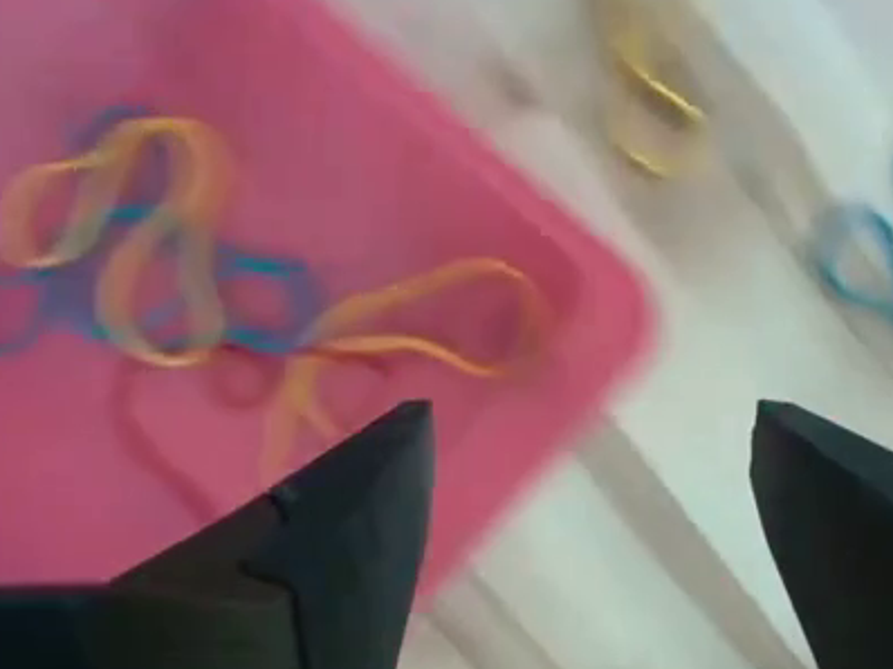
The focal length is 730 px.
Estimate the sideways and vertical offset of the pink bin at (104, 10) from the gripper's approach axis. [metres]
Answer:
Go 0.150 metres to the left and 0.066 metres up.
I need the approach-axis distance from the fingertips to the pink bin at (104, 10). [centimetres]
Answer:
Around 15.6 centimetres forward.
